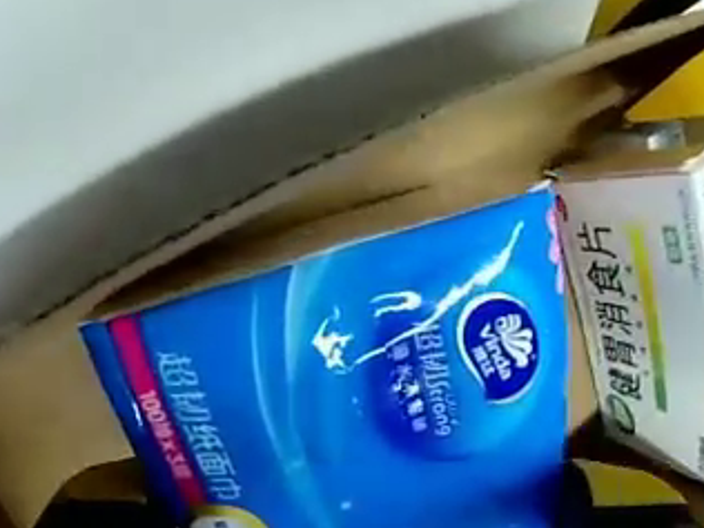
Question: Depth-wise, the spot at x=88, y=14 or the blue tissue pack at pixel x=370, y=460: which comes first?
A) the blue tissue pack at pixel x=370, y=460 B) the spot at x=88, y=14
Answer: A) the blue tissue pack at pixel x=370, y=460

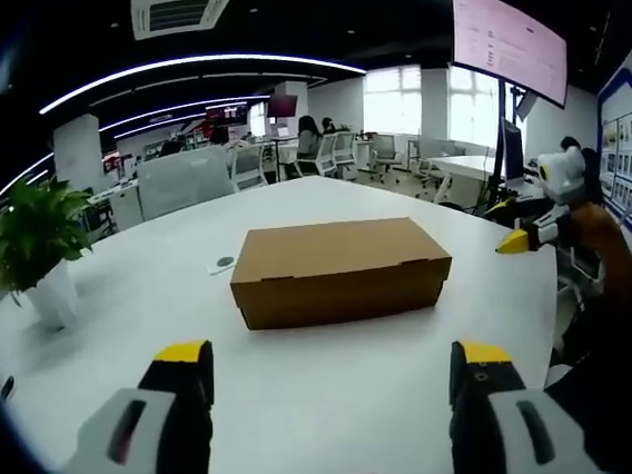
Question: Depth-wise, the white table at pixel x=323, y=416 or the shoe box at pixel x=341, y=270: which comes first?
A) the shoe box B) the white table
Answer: B) the white table

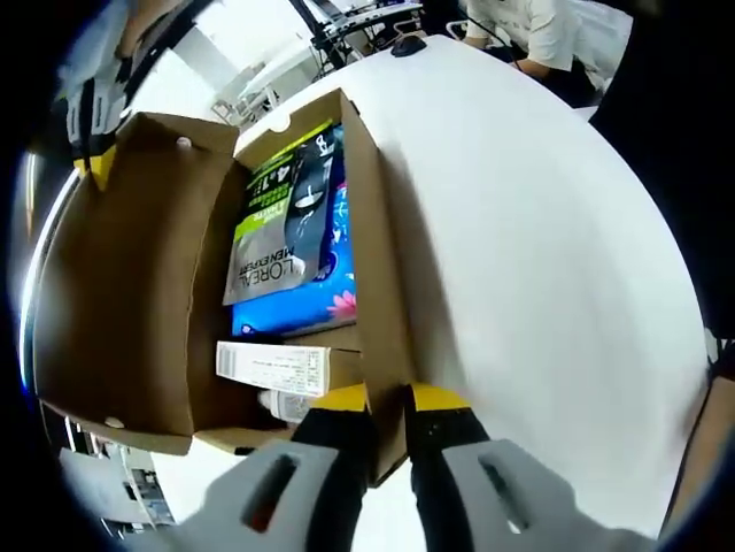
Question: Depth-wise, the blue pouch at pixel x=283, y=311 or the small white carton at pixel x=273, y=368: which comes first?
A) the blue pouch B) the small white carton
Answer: B) the small white carton

